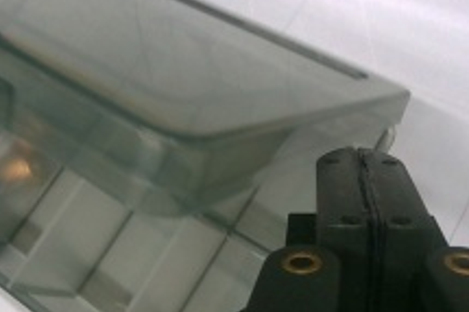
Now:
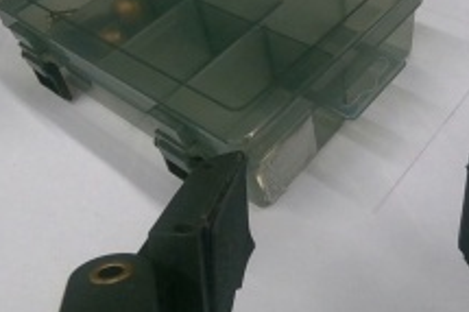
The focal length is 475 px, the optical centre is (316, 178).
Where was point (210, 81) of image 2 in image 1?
[145, 298]
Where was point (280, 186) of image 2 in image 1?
out of view
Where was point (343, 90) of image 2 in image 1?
hidden
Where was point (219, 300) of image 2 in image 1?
on the gripper
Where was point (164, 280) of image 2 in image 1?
on the gripper
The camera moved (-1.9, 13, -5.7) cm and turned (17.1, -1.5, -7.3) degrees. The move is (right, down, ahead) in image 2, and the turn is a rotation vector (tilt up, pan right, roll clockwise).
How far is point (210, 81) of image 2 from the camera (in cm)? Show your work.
Match in image 1: (145, 298)
Lens distortion: small
With the camera's turn undone = (145, 298) rotated by (-17.1, 1.5, 7.3) degrees = (114, 438)
Disparity in y = 438 − 81 = 357 px
Pixels from centre = 438 − 178 = 260 px
Depth = (focal length × move down − pixels from centre × move ahead) / disparity = (475 × 13 − 260 × (-5.7)) / 357 = (6175 − (-1482)) / 357 = 7657 / 357 = 21.4 cm
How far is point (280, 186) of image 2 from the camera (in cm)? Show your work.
Match in image 1: out of view, so can't triangulate
Depth ≈ 21.1 cm
